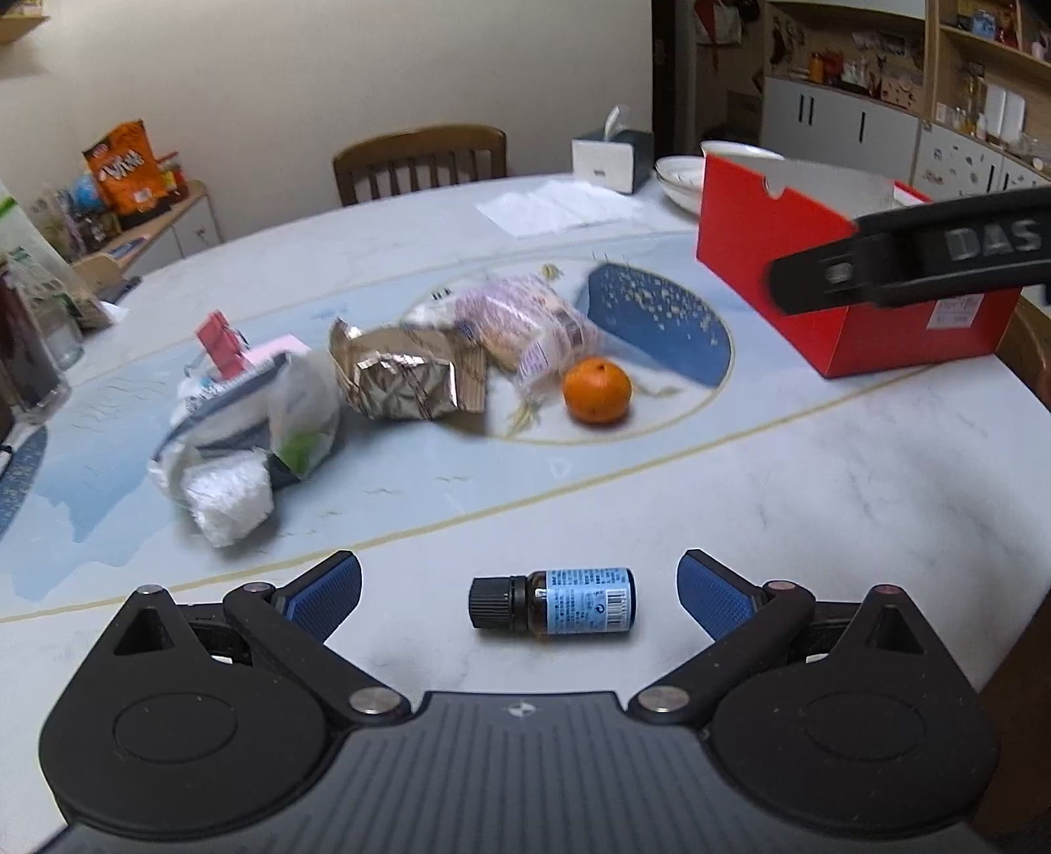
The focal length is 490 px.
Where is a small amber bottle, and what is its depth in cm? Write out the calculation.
Position in the image: (552, 600)
Edge pixels: (468, 607), (635, 598)
Size in the image = sqrt((635 - 468)**2 + (607 - 598)**2) = 167 px
Physical size ~ 6.1 cm
Distance = focal length * physical size / size in the image = 490 * 6.1 / 167 = 17.9 cm
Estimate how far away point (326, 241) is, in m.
0.539
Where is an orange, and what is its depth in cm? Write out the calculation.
Position in the image: (596, 389)
Edge pixels: (562, 390), (631, 390)
Size in the image = 631 - 562 = 69 px
Physical size ~ 3.7 cm
Distance = focal length * physical size / size in the image = 490 * 3.7 / 69 = 26.3 cm
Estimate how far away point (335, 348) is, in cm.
27.9
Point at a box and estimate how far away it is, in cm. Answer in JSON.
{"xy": [618, 164], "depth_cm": 57.2}
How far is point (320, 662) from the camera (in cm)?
6.8
